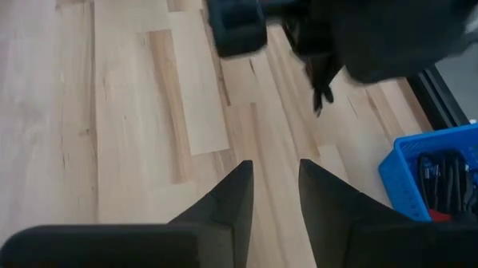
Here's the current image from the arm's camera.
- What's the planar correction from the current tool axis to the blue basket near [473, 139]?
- 21.9 centimetres to the right, 5.2 centimetres down
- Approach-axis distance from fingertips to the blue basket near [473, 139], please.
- 15.0 centimetres
